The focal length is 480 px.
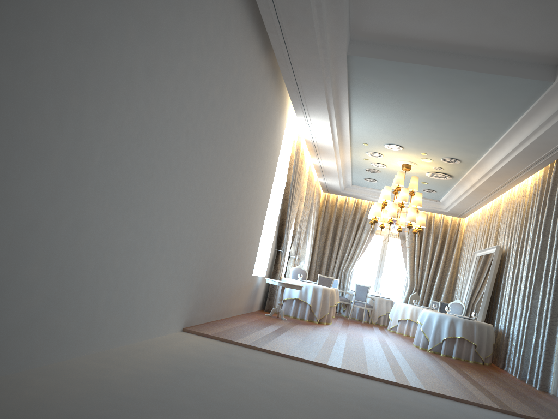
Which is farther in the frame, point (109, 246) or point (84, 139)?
point (109, 246)

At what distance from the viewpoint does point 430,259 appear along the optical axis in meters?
16.5

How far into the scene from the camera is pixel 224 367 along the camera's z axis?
4637mm

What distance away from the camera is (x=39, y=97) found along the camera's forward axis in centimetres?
287

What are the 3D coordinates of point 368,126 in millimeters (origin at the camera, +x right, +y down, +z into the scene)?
(1883, -1745, 10213)

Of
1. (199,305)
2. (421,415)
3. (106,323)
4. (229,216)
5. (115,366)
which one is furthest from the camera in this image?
(229,216)

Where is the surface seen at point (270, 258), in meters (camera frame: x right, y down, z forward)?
(-0.21, 1.13, 11.10)

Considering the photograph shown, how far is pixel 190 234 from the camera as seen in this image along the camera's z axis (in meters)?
5.78

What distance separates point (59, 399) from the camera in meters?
2.85

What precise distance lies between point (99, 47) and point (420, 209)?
14.6 meters

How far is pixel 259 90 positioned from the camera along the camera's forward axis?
7519mm

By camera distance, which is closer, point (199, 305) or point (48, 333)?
point (48, 333)

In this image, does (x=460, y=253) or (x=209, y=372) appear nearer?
(x=209, y=372)

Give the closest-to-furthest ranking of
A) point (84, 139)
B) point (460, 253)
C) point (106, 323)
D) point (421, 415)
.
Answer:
point (84, 139), point (106, 323), point (421, 415), point (460, 253)

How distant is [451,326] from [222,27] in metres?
7.66

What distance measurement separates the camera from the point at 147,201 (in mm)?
4503

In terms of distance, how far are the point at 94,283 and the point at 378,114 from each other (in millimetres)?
6931

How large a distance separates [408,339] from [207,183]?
815 cm

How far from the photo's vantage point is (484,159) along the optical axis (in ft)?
34.4

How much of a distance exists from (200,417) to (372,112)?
24.2 feet

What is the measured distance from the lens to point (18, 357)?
3.14 metres

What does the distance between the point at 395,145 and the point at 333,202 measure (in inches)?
264

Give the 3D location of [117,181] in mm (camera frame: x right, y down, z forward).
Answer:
(-1308, -228, 3926)
